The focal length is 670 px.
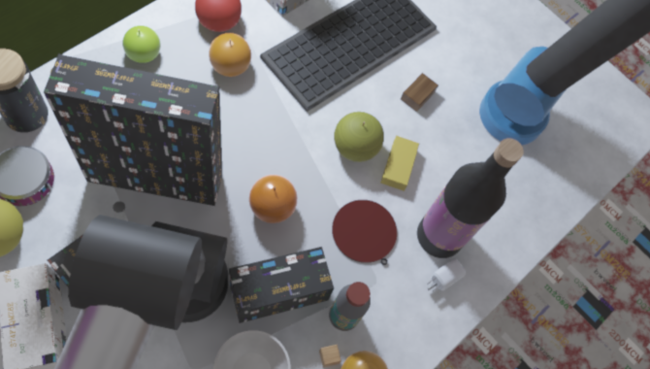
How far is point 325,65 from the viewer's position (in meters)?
1.138

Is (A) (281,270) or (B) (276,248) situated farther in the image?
(B) (276,248)

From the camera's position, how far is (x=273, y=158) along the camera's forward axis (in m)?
1.073

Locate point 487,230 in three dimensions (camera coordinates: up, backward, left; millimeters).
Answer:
(-73, -1069, -259)

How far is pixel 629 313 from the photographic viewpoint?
1.784 meters

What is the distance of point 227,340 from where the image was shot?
0.914 meters

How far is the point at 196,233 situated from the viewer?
871 mm

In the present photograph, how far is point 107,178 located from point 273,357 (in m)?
0.356

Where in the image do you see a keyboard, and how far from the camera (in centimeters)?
[347, 44], 116.1 centimeters

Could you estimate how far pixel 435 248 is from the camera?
3.320 ft

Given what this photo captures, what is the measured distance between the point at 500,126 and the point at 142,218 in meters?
0.591

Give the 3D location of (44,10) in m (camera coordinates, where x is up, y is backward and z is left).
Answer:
(0.318, -1.230, 0.512)

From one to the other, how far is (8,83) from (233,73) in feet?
1.092

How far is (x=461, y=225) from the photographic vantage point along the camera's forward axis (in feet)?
2.998

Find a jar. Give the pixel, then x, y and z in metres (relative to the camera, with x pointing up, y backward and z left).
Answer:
(13, 90), at (0.130, -0.935, 0.431)

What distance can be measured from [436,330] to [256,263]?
28.6cm

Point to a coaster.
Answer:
(364, 230)

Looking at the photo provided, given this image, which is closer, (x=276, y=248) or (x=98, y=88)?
(x=98, y=88)

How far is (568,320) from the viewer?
1754 millimetres

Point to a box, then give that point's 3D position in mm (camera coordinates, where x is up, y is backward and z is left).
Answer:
(30,321), at (-173, -857, 370)

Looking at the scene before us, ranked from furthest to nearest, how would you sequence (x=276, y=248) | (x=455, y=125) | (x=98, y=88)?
(x=455, y=125) → (x=276, y=248) → (x=98, y=88)
